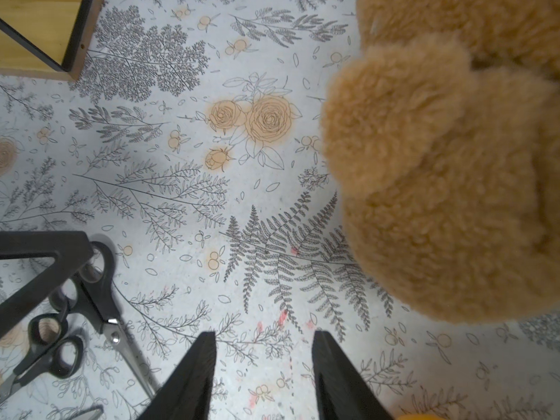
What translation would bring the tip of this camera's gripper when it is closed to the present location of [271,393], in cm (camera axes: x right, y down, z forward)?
(0.0, 7.3, 7.6)

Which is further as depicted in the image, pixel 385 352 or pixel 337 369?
pixel 385 352

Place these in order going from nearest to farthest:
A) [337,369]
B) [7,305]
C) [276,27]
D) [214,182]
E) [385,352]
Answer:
[337,369] < [7,305] < [385,352] < [214,182] < [276,27]

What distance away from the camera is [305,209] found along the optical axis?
190 mm

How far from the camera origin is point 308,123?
202mm

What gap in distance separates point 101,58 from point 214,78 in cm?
13.1

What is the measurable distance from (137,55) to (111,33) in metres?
0.04

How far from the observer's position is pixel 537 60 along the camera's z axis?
0.10m

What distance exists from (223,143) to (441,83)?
158 millimetres

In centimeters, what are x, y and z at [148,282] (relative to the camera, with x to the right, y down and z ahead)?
(-11.1, 5.7, 19.0)

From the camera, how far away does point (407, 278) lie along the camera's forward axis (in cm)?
11.3

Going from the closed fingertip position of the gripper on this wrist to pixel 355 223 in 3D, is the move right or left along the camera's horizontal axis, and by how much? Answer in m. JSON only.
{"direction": "right", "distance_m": 0.045}

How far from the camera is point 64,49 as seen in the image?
0.23 meters

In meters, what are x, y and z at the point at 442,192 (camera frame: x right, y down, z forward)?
(0.064, -0.007, 0.098)

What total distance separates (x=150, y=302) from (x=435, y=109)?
8.62 inches

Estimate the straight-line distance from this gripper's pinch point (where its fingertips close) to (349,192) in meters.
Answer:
0.07

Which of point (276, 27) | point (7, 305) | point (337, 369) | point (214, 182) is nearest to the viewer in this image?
point (337, 369)

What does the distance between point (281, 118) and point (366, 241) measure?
0.13 metres

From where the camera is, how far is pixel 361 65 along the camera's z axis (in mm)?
101

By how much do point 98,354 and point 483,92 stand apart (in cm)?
28.6

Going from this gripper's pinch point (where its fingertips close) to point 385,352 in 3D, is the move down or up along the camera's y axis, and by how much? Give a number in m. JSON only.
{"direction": "down", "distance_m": 0.042}

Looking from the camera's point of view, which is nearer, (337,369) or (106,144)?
(337,369)

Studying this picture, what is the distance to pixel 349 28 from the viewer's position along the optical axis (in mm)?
214

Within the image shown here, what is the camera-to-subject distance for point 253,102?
0.21m

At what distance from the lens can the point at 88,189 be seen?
209 mm

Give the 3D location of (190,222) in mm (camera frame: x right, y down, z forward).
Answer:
(-77, 10, 196)

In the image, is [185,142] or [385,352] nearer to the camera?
[385,352]
